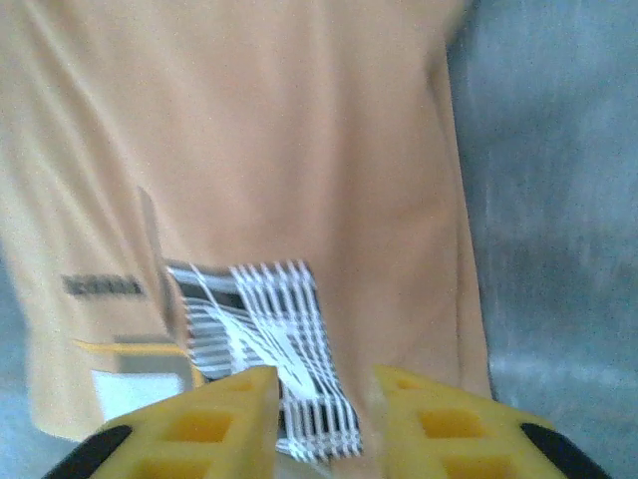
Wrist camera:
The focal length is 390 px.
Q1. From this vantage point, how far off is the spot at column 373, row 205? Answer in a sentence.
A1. The photo places the spot at column 373, row 205 at a depth of 11.9 centimeters.

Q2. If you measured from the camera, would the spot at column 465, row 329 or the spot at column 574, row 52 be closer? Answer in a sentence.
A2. Between the spot at column 574, row 52 and the spot at column 465, row 329, the nearer to the camera turns out to be the spot at column 574, row 52.

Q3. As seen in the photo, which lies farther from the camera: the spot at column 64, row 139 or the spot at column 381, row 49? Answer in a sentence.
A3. Of the pair the spot at column 64, row 139 and the spot at column 381, row 49, the one farther out is the spot at column 64, row 139.

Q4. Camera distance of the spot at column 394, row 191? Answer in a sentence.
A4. Judging by eye, the spot at column 394, row 191 is 11.6 centimeters from the camera.

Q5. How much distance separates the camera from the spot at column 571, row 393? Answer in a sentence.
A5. From the lens, the spot at column 571, row 393 is about 11.0 centimeters away.

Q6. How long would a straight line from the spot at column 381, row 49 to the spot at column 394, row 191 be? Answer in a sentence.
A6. From the spot at column 381, row 49 to the spot at column 394, row 191 it is 4.0 centimeters.

